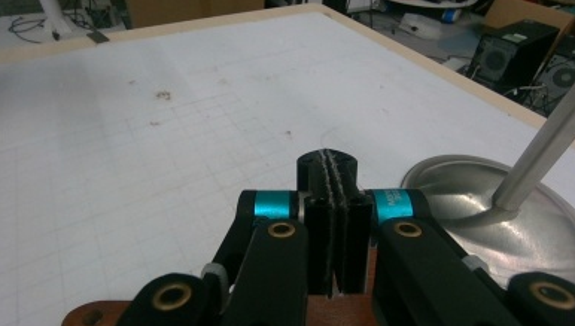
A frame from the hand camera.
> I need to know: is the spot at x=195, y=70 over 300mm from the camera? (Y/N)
Y
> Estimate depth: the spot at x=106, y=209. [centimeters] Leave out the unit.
24.9
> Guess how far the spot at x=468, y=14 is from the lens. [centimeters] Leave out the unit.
275.9
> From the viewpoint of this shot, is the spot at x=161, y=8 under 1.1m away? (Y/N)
N
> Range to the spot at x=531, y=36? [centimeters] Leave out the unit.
140.0
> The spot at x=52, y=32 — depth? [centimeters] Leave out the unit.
180.8
